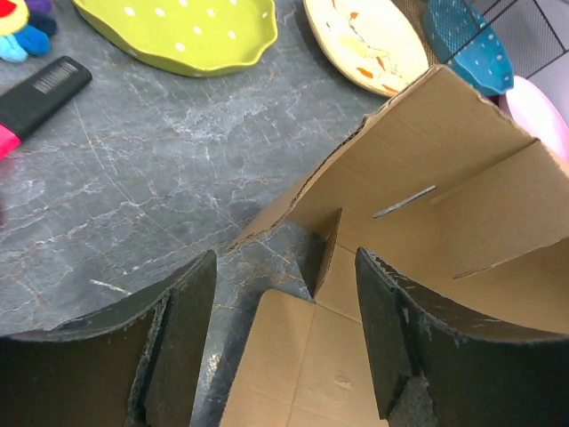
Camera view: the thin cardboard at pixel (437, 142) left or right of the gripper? right
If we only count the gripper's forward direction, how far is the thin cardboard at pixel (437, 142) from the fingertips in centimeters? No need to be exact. roughly 7 centimetres
